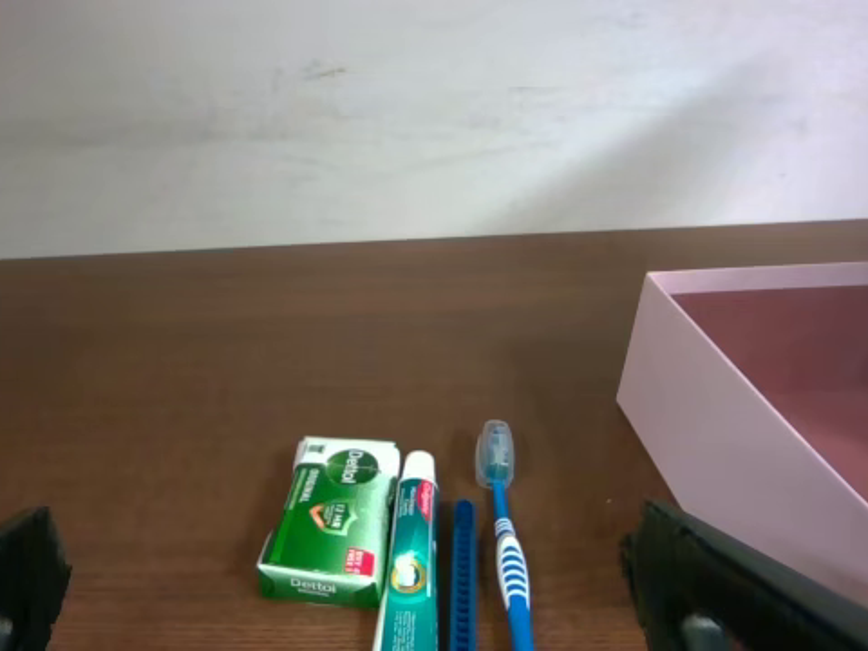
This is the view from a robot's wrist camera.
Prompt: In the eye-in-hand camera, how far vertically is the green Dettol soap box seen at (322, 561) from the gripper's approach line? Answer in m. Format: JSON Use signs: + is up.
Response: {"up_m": -0.137}

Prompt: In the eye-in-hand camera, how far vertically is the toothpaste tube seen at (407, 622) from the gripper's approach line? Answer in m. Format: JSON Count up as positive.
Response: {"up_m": -0.149}

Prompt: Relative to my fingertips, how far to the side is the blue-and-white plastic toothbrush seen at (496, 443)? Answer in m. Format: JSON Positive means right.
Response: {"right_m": 0.081}

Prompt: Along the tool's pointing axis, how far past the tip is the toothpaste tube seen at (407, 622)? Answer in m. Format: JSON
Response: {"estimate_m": 0.096}

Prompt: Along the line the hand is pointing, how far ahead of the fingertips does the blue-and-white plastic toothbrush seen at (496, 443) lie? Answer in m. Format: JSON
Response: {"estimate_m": 0.193}

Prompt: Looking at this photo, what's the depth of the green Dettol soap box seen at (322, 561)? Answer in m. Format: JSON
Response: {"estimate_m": 0.261}

